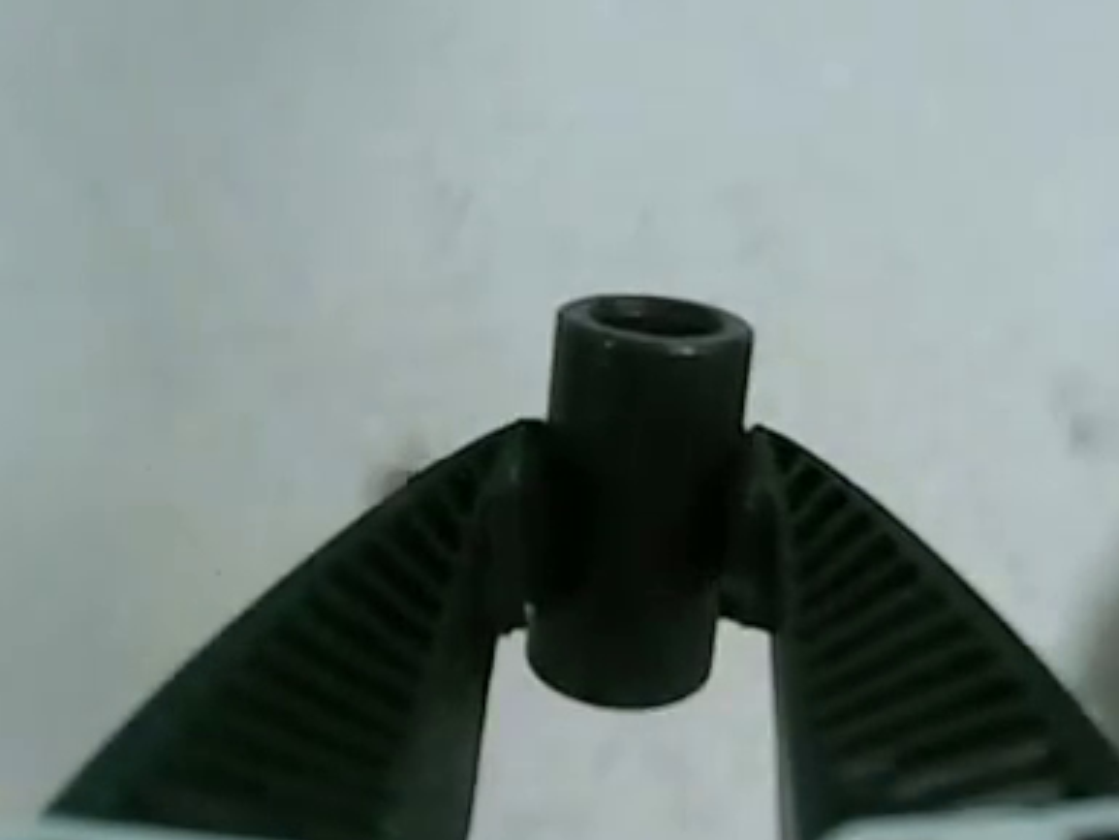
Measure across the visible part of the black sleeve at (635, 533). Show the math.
Physical size: about 4.3 cm
Edges: (619, 708), (659, 297)
Apparent size = sqrt((659 - 619)^2 + (708 - 297)^2) = 413 px
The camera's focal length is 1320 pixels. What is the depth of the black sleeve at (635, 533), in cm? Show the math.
Depth = focal length * physical size / apparent size = 1320 * 4.3 / 413 = 13.7 cm
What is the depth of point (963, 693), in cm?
9.4
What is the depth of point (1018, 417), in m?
0.29
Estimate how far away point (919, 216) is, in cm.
30.1
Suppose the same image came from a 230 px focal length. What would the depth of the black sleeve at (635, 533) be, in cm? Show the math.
Depth = focal length * physical size / apparent size = 230 * 4.3 / 413 = 2.4 cm
